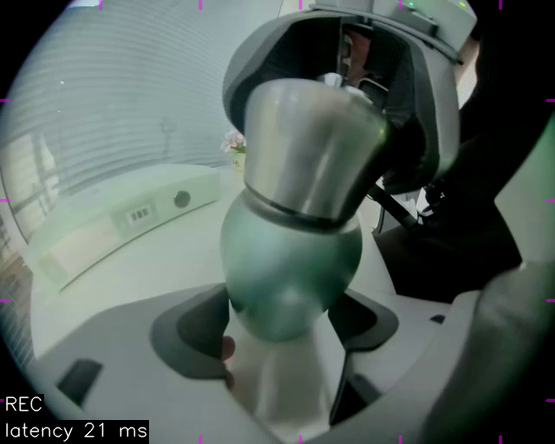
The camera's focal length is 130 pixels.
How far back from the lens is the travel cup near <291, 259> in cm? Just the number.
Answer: 6
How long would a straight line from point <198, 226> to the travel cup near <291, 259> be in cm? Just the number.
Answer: 17
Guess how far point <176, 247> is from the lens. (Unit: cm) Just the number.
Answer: 14
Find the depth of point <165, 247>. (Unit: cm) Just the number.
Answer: 13
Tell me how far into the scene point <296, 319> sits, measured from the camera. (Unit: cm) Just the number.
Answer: 8
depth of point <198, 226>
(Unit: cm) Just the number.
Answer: 18
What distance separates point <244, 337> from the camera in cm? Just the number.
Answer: 8
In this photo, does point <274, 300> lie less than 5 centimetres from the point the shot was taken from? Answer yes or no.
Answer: no
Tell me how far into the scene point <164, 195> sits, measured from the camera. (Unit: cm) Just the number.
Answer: 15
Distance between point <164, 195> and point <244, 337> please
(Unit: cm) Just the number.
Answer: 20
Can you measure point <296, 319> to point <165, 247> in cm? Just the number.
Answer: 16
